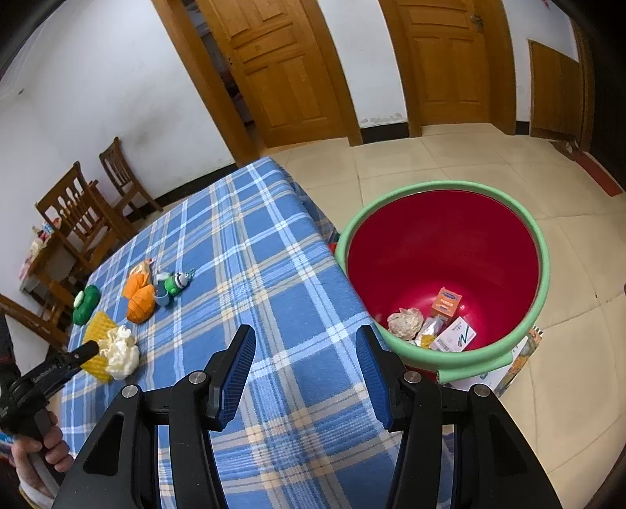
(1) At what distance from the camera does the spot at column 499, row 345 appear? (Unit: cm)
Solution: 14.6 cm
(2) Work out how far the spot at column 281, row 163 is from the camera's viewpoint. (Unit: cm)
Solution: 170.3 cm
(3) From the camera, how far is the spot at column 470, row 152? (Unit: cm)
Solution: 115.0 cm
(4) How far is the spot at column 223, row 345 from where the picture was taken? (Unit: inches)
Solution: 7.7 in
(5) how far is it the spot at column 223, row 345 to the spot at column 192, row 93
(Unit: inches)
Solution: 72.2 in
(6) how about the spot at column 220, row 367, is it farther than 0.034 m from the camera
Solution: yes
